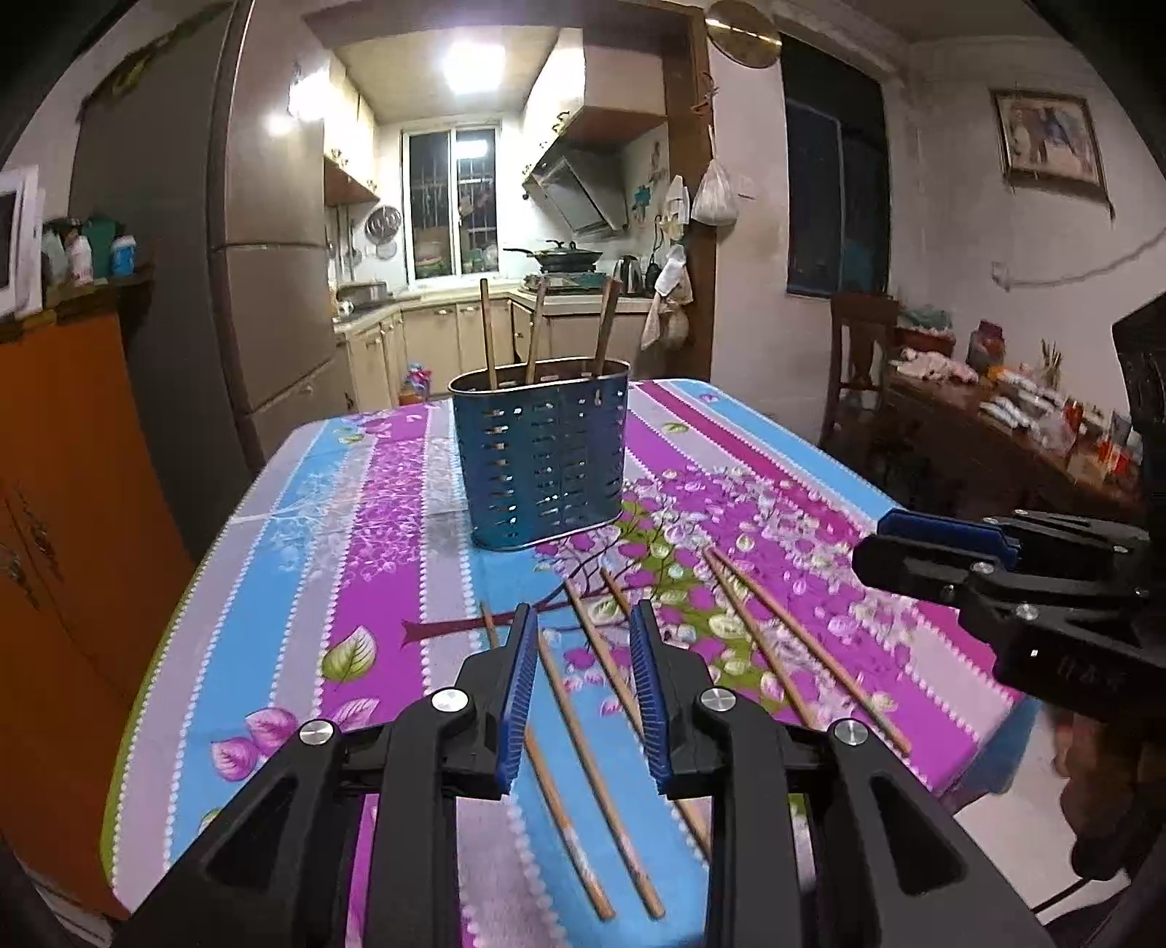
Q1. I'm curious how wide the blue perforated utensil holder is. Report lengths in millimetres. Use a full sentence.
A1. The breadth of the blue perforated utensil holder is about 138 mm.

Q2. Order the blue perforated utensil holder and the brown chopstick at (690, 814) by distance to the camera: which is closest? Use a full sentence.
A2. Of the two, the blue perforated utensil holder and the brown chopstick at (690, 814), the one nearest the camera is the brown chopstick.

